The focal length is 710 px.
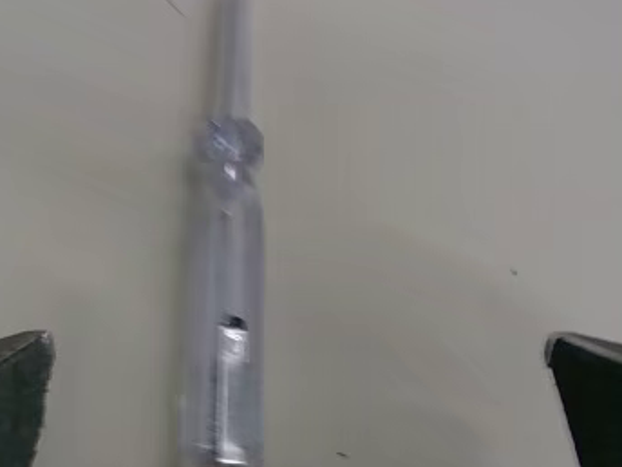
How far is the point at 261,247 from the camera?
126mm

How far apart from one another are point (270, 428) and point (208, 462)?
1.1 cm

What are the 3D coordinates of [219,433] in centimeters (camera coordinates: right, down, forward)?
(-1.5, 3.2, 10.9)

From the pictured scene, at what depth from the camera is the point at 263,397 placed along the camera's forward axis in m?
0.113

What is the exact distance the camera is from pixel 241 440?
0.109 metres

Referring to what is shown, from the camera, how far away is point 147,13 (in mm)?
153

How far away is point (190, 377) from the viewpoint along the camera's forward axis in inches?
4.49

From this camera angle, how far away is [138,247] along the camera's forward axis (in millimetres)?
125

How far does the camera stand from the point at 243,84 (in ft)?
0.472

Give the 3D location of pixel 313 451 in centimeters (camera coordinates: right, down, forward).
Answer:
(0.0, 3.4, 11.0)

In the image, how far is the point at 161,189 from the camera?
13.2 centimetres

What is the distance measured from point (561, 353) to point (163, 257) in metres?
0.068

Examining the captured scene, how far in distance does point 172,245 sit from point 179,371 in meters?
0.024

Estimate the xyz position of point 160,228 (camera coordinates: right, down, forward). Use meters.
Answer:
(-0.028, -0.001, 0.127)

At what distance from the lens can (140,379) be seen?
11.4 centimetres

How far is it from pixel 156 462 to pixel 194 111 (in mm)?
68
